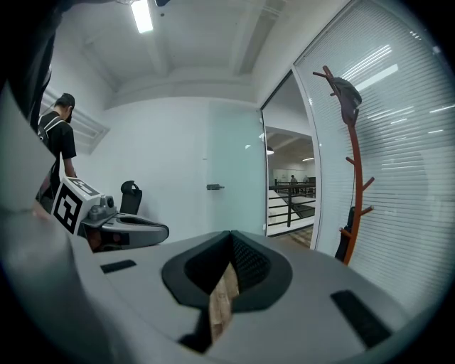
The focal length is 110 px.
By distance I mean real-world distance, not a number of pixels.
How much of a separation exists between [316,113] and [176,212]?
72.34 inches

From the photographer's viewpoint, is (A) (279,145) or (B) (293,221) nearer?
(B) (293,221)

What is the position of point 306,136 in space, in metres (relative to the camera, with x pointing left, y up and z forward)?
(-1.774, 1.009, 2.080)

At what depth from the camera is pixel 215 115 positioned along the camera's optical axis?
1436 millimetres

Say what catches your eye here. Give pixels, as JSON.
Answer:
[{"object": "umbrella", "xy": [348, 241]}, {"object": "person", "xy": [59, 145]}]

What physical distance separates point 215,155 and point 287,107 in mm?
1967

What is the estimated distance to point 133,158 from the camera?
1.201 m

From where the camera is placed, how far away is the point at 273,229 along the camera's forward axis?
192.4cm

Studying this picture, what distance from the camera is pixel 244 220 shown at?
58.51 inches

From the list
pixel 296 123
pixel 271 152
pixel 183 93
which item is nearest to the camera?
pixel 183 93

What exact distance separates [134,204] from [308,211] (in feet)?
11.015

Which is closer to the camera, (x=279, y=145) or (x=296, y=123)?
(x=296, y=123)

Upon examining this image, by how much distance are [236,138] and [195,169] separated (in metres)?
0.719

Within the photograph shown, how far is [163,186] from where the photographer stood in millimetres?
1287

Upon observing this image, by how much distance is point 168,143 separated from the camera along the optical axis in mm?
1309

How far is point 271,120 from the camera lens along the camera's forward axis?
1787 mm

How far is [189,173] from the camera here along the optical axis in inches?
53.42

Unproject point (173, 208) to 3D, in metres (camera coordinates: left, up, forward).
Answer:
(0.754, -0.384, 1.304)
